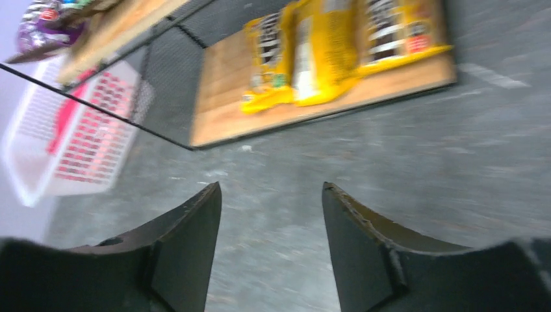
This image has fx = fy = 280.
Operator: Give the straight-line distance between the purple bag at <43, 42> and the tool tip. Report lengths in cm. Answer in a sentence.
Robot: The straight-line distance between the gripper tips and the purple bag at <43, 42> is 20.5 cm.
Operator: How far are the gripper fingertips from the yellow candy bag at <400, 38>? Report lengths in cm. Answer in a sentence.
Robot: Measured from the fingertips, the yellow candy bag at <400, 38> is 15.4 cm away.
